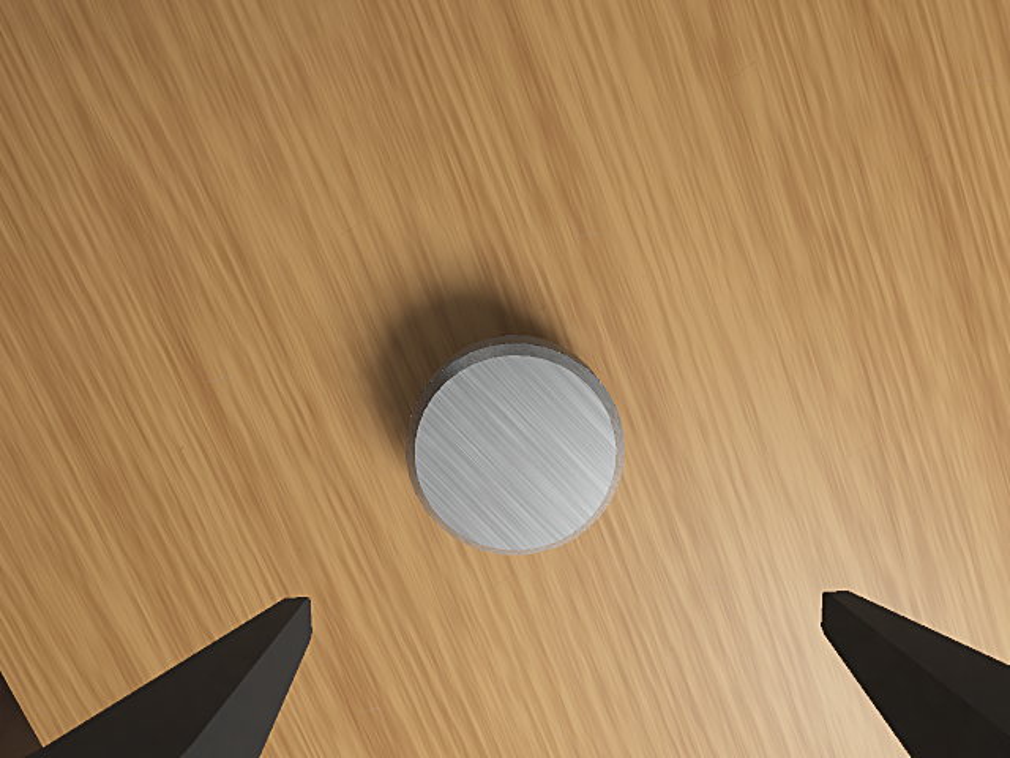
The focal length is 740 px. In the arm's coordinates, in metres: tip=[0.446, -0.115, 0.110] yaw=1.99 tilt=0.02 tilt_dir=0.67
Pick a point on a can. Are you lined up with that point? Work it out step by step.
Can: at (515, 446)
Where the gripper would land: (534, 430)
Error right in the image ~ -0.007 m
Error up in the image ~ -0.006 m
Image right, in the arm's axes = (cos(yaw), sin(yaw)) = (cos(1.99), sin(1.99)) = (-0.407, 0.913)
Image up, in the arm's axes = (-sin(yaw), cos(yaw)) = (-0.913, -0.407)
Move = error right * image right + error up * image up = -0.007 * (-0.407, 0.913) + (-0.006) * (-0.913, -0.407) = (0.008, -0.004) m
New position = tip + move = (0.446, -0.115) + (0.008, -0.004) = (0.454, -0.119) m
Length of the move = sqrt(0.008**2 + (-0.004)**2) = 0.009 m
Lined up (within 0.02 m)? 0.009 < 0.02, so yes
